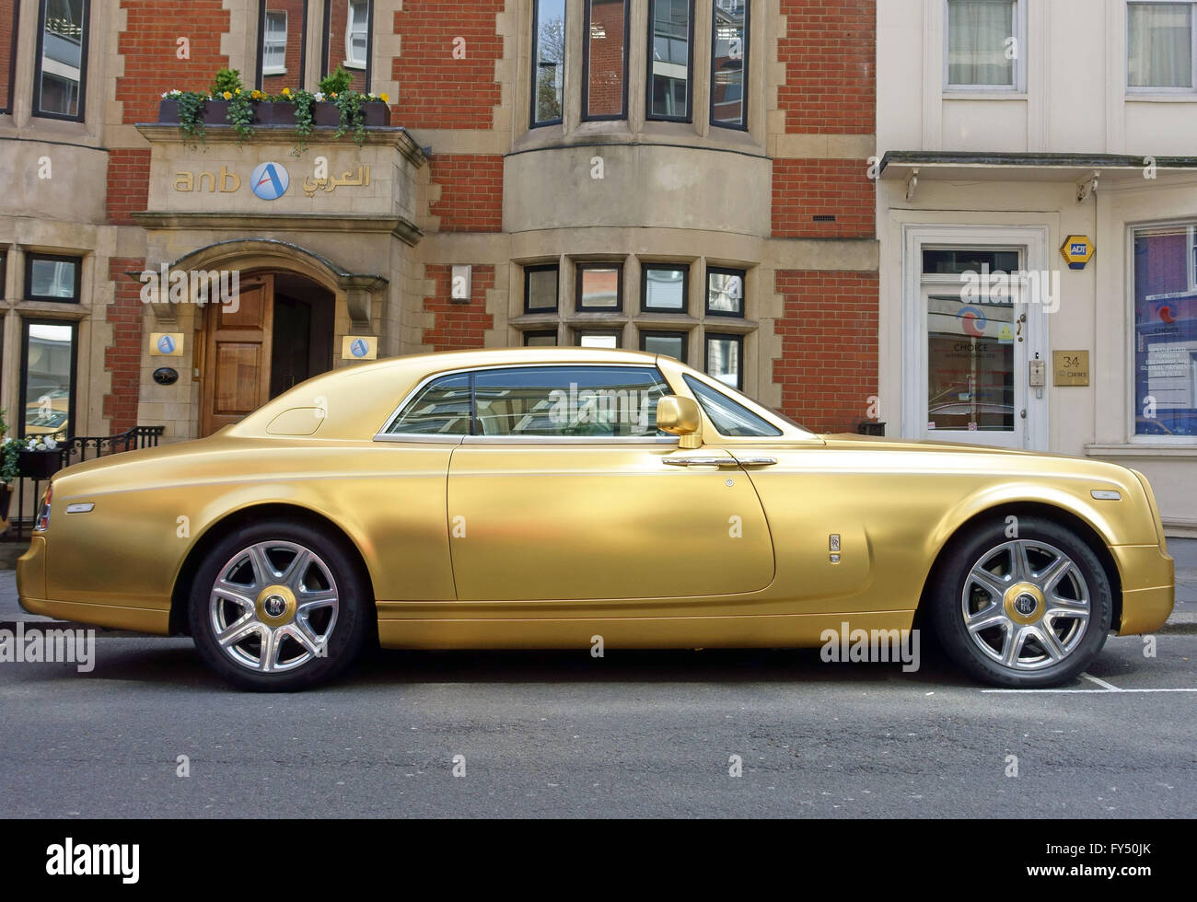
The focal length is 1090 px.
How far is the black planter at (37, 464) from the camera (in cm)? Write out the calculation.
Edges: (17, 464), (62, 464)
True span ≈ 39.4 cm
Apparent span = 62 - 17 = 45 px
Distance = focal length · true span / apparent span = 1090 · 39.4 / 45 = 954.4 cm
